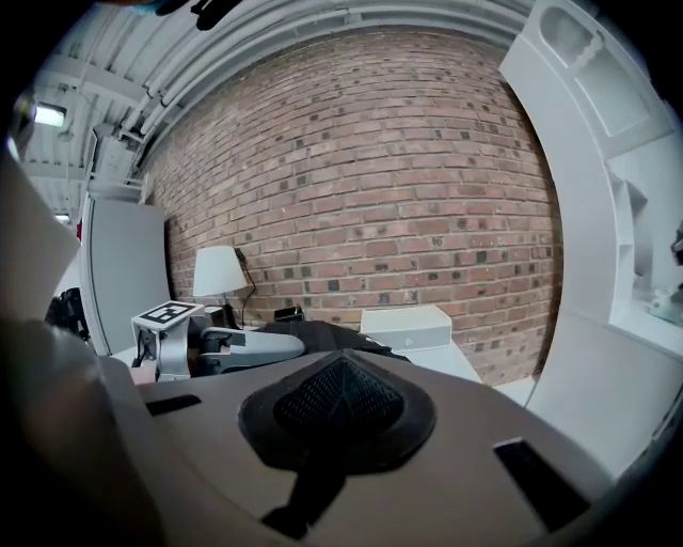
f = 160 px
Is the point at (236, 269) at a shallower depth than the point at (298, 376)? no
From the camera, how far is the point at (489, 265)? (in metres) about 0.450 metres
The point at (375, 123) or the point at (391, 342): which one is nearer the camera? the point at (391, 342)
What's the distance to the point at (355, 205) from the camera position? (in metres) about 0.531 metres
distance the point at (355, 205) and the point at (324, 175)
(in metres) about 0.167 metres
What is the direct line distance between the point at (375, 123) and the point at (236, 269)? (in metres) about 0.767 metres
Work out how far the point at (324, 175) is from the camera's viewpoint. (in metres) about 0.541 metres
